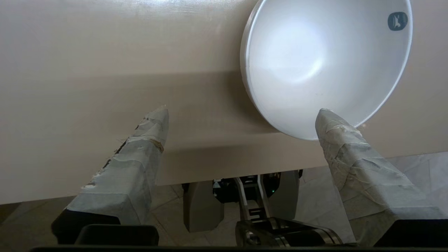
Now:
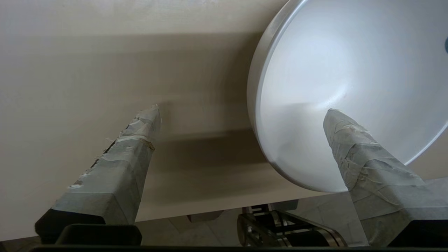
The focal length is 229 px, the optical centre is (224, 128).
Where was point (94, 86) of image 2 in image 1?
[118, 62]
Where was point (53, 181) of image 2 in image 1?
[78, 144]
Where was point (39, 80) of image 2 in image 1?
[75, 56]
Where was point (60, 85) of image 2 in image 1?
[91, 61]
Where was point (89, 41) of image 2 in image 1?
[117, 25]
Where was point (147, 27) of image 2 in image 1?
[162, 15]
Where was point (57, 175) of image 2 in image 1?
[82, 139]
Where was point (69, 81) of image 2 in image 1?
[99, 57]
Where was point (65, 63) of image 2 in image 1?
[97, 43]
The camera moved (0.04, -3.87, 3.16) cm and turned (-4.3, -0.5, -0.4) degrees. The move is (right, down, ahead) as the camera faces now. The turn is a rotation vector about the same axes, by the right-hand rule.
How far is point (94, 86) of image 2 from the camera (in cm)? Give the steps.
Match in image 1: (118, 62)
Lens distortion: small
With the camera's turn undone = (118, 62) rotated by (4.3, 0.5, 0.4) degrees = (118, 42)
Disparity in y = 42 - 86 = -44 px
Pixels from centre = 42 - 128 = -86 px
Depth = (focal length * move down - pixels from centre * move ahead) / disparity = (229 * (-3.87) - (-86) * 3.16) / (-44) = (-886.23 - (-271.76)) / (-44) = -614.47 / (-44) = 14.0 cm
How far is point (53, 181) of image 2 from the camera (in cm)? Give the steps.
Match in image 1: (78, 144)
Lens distortion: small
With the camera's turn undone = (78, 144) rotated by (4.3, 0.5, 0.4) degrees = (81, 126)
Disparity in y = 126 - 181 = -55 px
Pixels from centre = 126 - 128 = -2 px
Depth = (focal length * move down - pixels from centre * move ahead) / disparity = (229 * (-3.87) - (-2) * 3.16) / (-55) = (-886.23 - (-6.32)) / (-55) = -879.91 / (-55) = 16.0 cm
